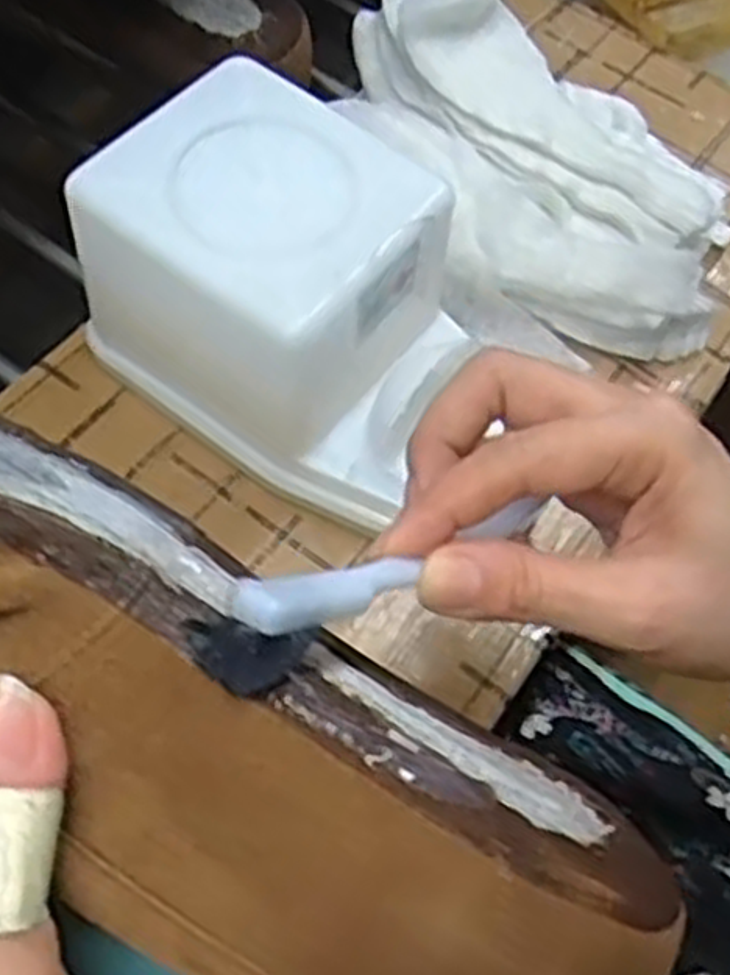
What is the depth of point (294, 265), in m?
0.367
